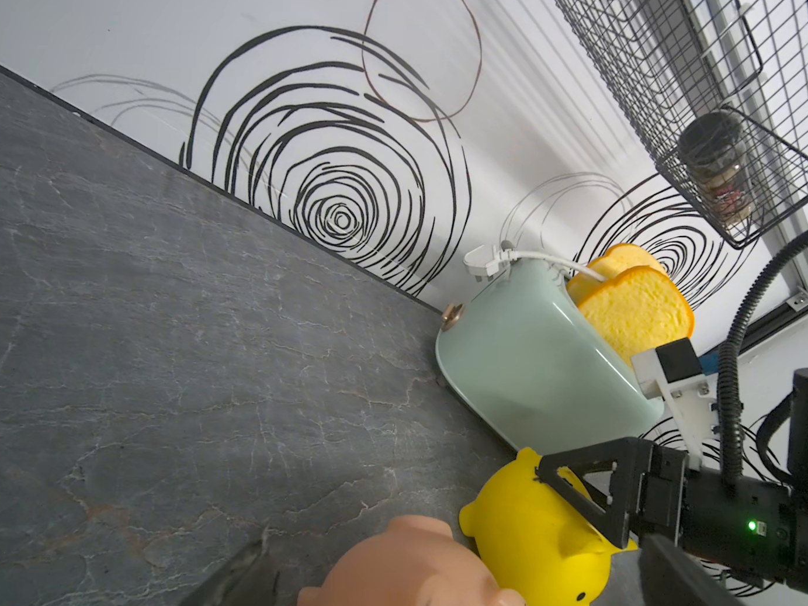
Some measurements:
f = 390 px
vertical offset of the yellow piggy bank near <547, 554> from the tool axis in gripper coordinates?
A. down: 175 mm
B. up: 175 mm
A.
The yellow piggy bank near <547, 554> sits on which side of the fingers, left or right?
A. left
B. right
B.
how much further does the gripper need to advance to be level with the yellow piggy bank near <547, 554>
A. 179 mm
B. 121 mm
B.
